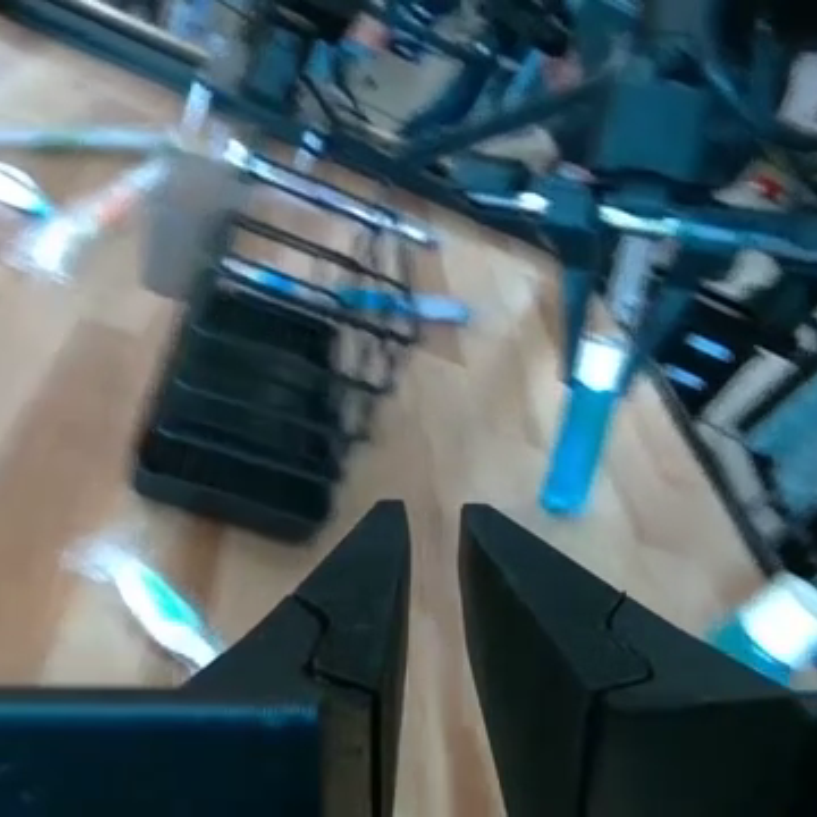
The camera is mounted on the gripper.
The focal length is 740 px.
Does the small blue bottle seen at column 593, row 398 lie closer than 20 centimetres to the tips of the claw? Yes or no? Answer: No.
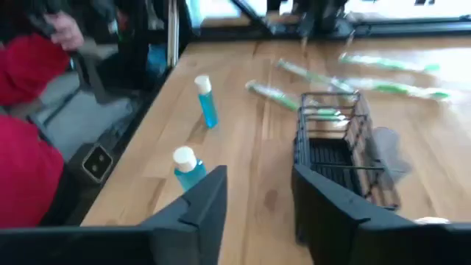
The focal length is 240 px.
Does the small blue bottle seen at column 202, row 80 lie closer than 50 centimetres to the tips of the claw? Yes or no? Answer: Yes.
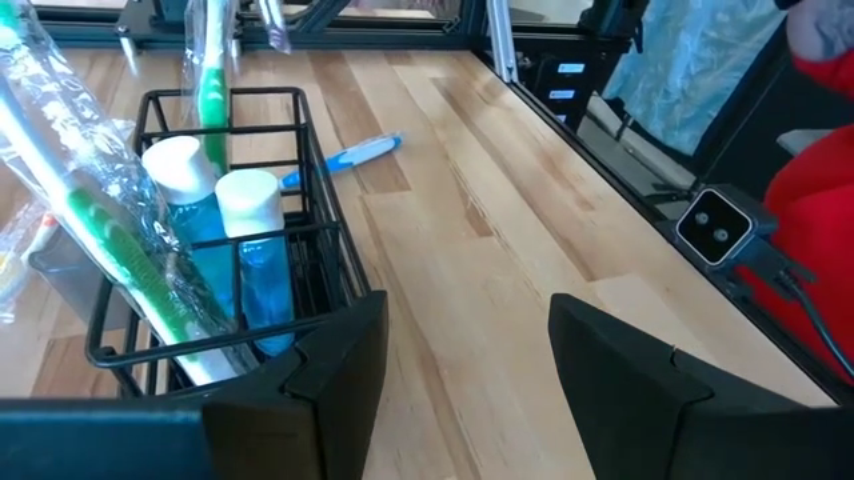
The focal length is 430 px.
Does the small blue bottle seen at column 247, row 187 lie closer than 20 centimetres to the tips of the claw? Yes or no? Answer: Yes.
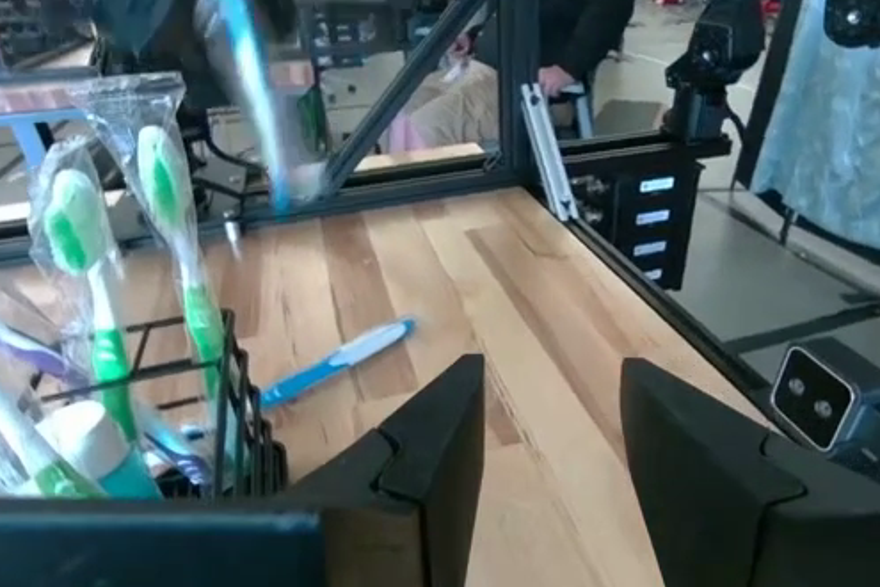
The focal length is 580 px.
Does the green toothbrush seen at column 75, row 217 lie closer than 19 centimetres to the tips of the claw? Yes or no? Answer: Yes.
